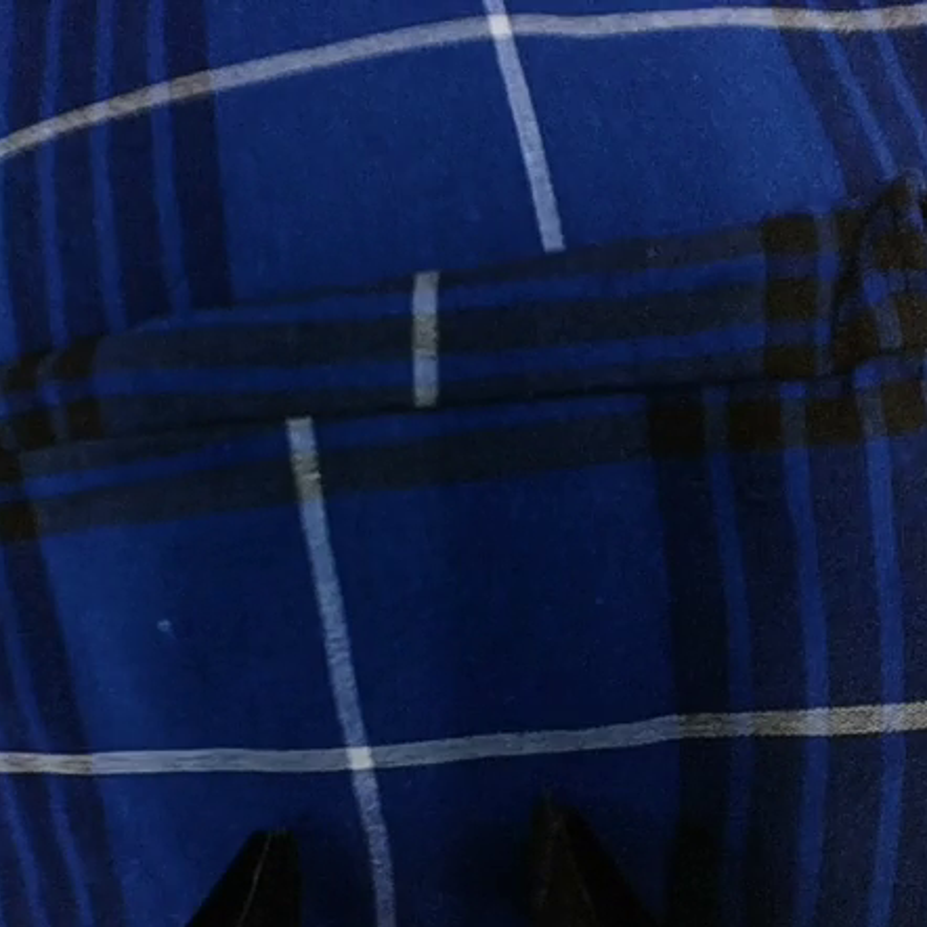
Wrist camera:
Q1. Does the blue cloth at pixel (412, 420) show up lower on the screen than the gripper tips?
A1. No.

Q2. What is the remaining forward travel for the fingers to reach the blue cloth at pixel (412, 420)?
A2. The blue cloth at pixel (412, 420) lies ahead of the gripper tips, along the gripper axis, by 2.5 cm.

